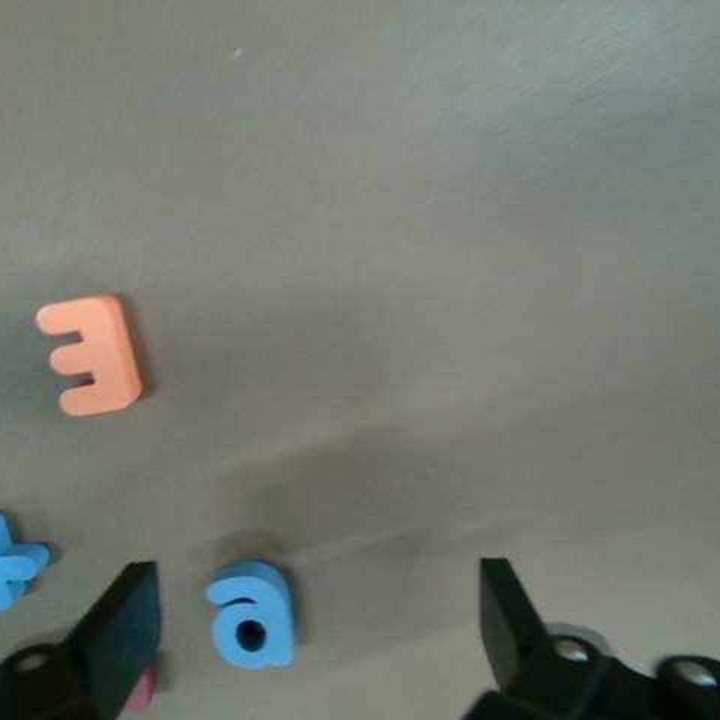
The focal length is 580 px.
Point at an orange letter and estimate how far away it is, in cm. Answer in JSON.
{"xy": [102, 353], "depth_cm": 15.8}
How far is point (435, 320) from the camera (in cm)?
16.3
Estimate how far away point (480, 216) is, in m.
0.157
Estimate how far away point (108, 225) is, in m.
0.157
